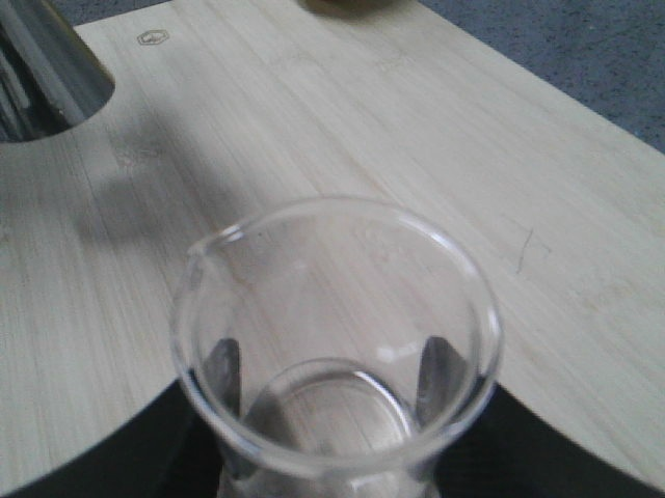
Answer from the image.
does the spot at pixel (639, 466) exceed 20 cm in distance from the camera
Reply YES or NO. NO.
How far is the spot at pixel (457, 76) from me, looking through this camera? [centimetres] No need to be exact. 23 cm.
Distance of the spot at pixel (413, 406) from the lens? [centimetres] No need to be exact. 12 cm.
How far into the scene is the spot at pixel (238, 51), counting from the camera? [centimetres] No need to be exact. 26 cm.
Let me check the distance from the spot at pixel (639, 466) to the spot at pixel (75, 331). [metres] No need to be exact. 0.15 m.
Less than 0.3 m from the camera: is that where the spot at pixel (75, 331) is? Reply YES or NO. YES.
